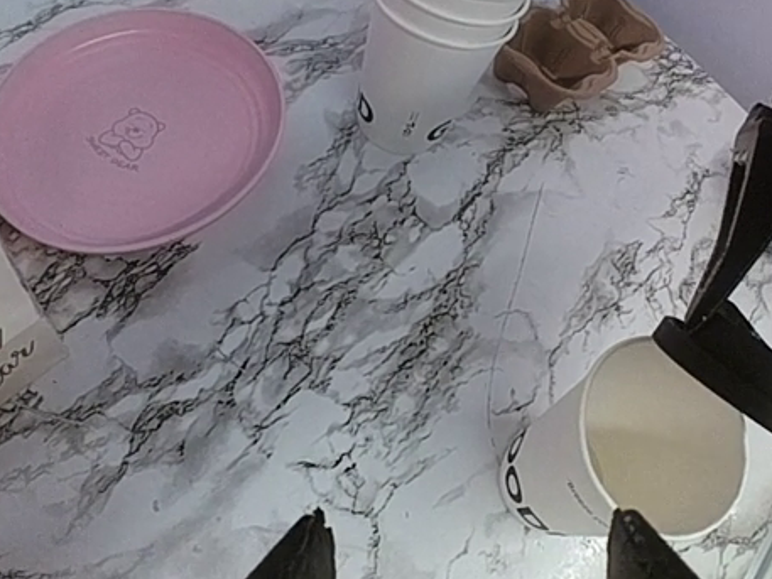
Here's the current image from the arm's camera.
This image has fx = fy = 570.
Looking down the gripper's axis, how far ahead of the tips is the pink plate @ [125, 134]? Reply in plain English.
Along the tool axis, the pink plate @ [125, 134] sits beyond the tool tip by 0.248 m.
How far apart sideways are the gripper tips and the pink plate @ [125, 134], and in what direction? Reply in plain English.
The side-to-side move that centers the gripper on the pink plate @ [125, 134] is 0.214 m to the left.
